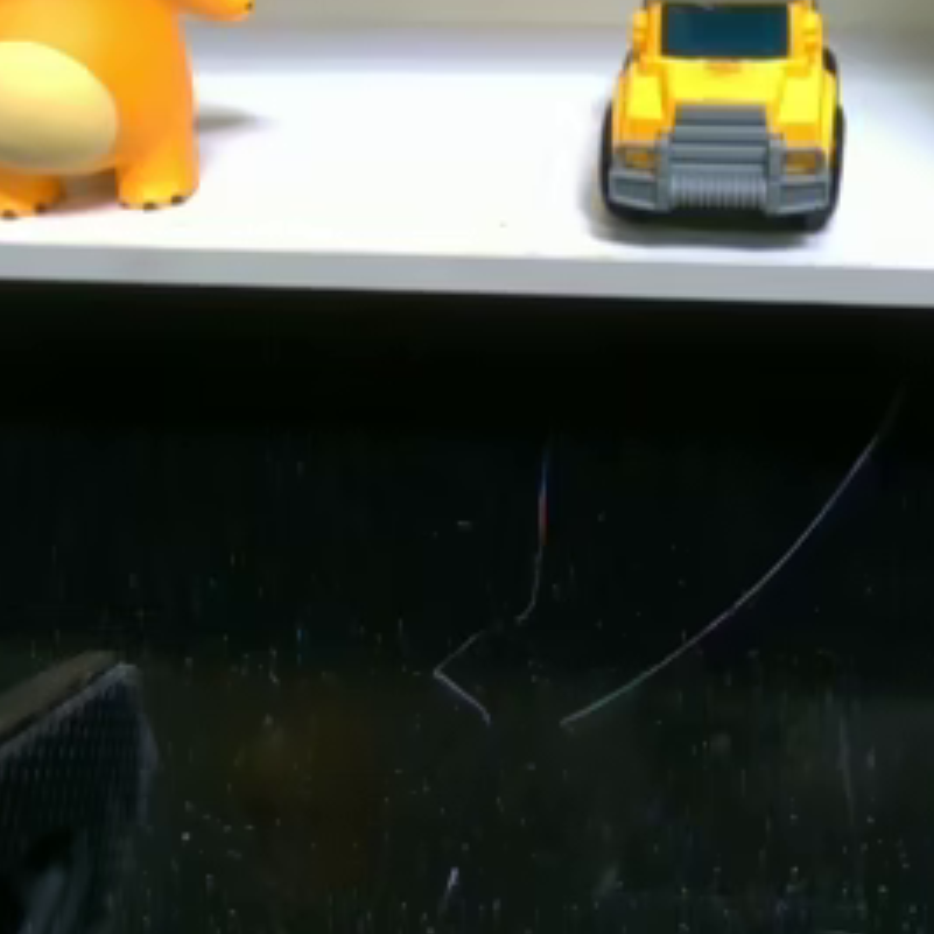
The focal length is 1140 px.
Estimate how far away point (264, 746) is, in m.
0.281
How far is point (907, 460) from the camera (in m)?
0.377
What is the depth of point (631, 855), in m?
0.256
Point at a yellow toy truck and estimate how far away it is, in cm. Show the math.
Location: (729, 127)
Opposite edges: (628, 56), (837, 71)
Span in pixels = sqrt((837 - 628)^2 + (71 - 56)^2) = 210 px
Real span ≈ 5.5 cm
Depth = focal length * real span / span in pixels = 1140 * 5.5 / 210 = 29.9 cm
